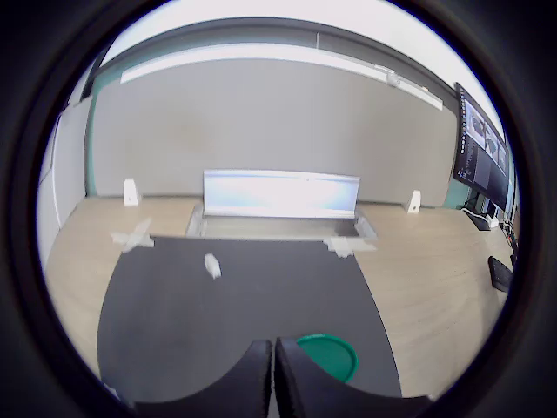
- distance camera to the spot at (325,172): 487 millimeters
- green lid pixel: (328,357)
- camera range to the spot at (231,332): 246 millimeters
